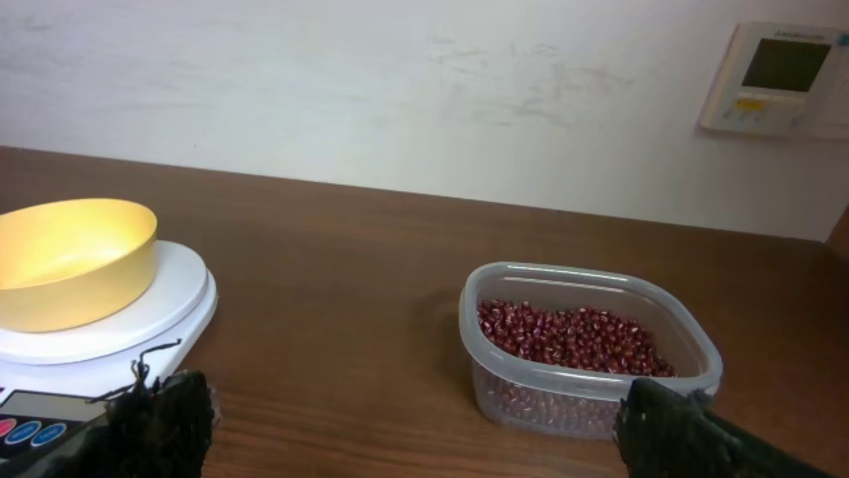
The bowl seen at (77, 259) lies at roughly thirty-four centimetres from the camera.
In the photo, the bowl seen at (77, 259) is found to the left of the gripper.
